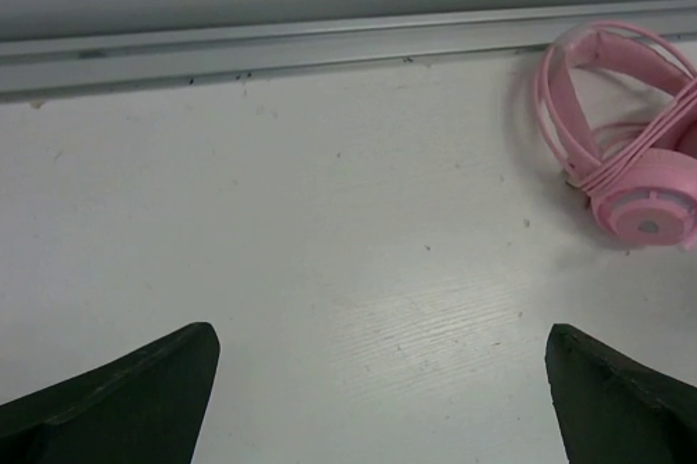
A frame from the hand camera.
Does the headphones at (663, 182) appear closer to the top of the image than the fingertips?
yes
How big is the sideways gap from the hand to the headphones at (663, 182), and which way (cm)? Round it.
right: 21 cm
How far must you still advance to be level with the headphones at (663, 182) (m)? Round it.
0.25 m
